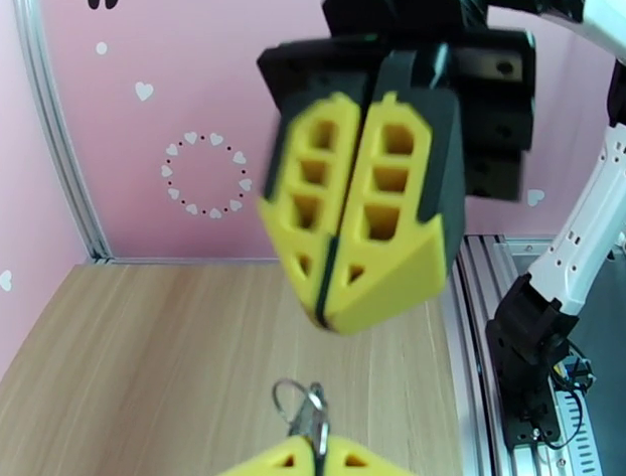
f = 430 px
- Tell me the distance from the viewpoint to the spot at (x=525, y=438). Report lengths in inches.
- 15.2 inches
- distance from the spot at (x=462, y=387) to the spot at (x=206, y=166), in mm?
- 541 millimetres
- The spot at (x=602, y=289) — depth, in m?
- 0.565 metres
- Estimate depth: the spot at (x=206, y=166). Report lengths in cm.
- 72.1 centimetres
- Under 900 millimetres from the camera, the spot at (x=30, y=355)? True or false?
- true
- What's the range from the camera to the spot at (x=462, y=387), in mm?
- 479 millimetres
